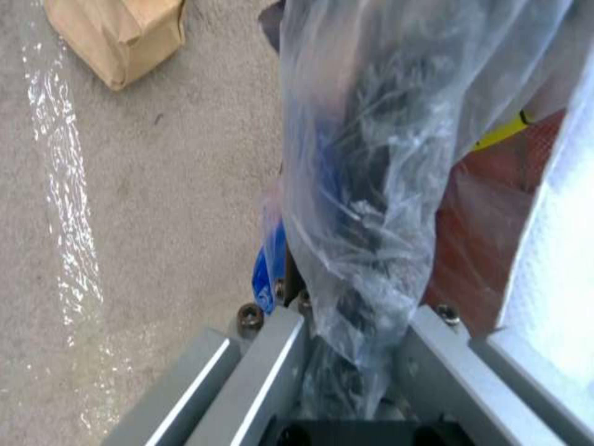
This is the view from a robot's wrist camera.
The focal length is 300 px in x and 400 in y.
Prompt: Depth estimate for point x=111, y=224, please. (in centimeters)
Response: That's 36cm.

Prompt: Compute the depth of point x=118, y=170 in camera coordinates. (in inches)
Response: Estimated at 14in.

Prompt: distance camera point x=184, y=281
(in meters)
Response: It's roughly 0.39m from the lens.

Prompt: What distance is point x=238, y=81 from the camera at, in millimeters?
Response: The camera is 403mm from point x=238, y=81.

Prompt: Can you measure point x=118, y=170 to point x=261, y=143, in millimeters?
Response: approx 178mm

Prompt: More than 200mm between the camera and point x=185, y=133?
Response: yes

